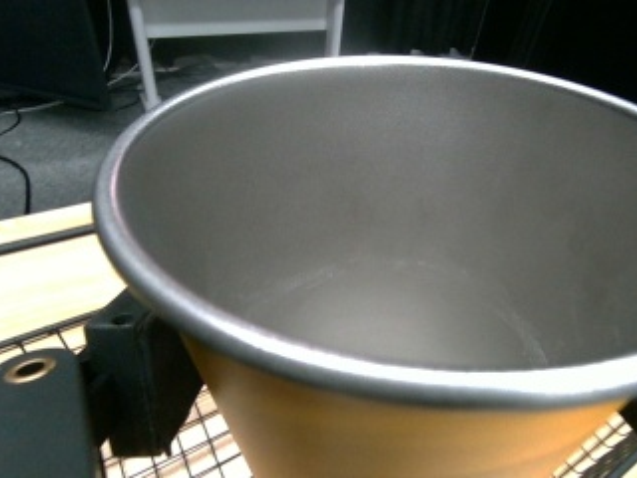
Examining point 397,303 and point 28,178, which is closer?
point 397,303

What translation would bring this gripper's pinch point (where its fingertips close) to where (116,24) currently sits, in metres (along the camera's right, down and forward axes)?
(-0.779, -0.816, 1.553)

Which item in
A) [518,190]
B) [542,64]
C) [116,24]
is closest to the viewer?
[518,190]

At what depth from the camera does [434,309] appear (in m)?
0.11

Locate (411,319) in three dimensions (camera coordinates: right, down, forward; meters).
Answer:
(0.025, 0.022, 0.117)

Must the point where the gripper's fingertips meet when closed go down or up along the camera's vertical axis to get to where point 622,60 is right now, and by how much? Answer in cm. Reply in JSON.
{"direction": "up", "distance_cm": 47.1}

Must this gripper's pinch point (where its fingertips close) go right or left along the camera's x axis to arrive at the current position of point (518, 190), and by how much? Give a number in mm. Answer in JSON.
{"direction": "right", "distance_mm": 23}

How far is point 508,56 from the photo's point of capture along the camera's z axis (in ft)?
4.38

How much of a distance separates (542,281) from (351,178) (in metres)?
0.04

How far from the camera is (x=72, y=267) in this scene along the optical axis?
0.947ft

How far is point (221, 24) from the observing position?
1488 millimetres

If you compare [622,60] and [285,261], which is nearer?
[285,261]

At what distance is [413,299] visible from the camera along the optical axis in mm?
113

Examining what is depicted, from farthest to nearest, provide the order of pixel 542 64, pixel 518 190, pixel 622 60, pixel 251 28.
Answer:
1. pixel 251 28
2. pixel 542 64
3. pixel 622 60
4. pixel 518 190

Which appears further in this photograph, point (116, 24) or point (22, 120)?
point (116, 24)

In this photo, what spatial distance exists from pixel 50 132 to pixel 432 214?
1.74 meters

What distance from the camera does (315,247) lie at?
0.331 ft

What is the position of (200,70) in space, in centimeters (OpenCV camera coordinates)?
(-50.8, -72.7, 188.7)

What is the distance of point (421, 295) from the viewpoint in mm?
112

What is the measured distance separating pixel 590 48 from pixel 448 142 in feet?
4.51

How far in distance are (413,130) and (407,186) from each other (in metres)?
0.01

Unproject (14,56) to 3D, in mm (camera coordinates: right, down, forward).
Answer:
(-926, -558, 1365)

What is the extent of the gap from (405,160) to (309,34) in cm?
237.9

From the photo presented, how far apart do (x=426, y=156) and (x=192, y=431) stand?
0.632ft

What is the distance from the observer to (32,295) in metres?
0.27

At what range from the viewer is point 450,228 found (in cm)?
9.7

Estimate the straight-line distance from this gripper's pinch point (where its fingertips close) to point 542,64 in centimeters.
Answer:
147.7
